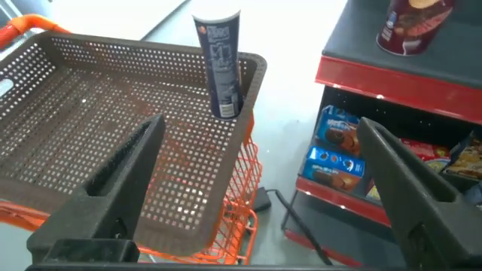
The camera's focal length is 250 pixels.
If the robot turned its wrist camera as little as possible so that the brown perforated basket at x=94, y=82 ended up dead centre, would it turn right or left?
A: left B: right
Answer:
A: left
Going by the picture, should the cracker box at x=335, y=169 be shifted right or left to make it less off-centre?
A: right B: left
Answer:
B: left
